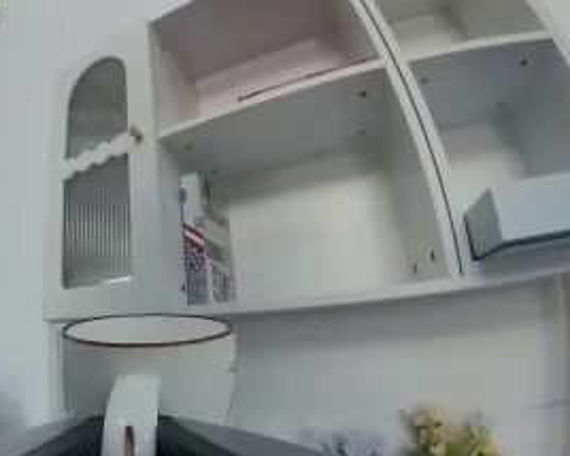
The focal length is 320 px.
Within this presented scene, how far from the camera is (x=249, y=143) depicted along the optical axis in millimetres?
634

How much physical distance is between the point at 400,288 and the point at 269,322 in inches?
13.14

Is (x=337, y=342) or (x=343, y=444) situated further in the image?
(x=337, y=342)

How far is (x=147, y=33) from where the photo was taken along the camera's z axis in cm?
61.0

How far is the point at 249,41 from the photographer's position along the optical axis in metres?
0.77

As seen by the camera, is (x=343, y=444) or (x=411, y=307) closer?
(x=343, y=444)

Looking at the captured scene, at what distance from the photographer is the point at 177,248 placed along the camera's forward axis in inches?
21.04

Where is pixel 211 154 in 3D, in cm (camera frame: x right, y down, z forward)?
(-14.1, -15.0, 64.3)

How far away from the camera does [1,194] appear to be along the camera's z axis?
978 millimetres

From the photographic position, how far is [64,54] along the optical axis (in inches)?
41.18

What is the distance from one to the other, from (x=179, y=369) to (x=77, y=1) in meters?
1.74

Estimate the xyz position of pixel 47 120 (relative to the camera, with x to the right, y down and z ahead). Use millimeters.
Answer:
(-867, -450, 980)

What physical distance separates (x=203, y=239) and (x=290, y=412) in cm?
39.6

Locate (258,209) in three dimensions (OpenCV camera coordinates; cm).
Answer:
(-5.8, -4.1, 73.9)

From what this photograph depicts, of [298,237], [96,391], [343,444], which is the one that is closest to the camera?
[96,391]

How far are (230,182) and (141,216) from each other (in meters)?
0.30

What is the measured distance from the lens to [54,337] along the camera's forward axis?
1.628ft

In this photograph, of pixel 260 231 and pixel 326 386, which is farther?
pixel 260 231

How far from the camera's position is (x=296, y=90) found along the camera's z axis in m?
0.51

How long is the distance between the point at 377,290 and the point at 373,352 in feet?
0.88

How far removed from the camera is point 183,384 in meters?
0.10

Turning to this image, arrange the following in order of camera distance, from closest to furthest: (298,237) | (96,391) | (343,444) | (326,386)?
1. (96,391)
2. (343,444)
3. (326,386)
4. (298,237)

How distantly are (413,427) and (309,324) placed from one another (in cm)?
27.7
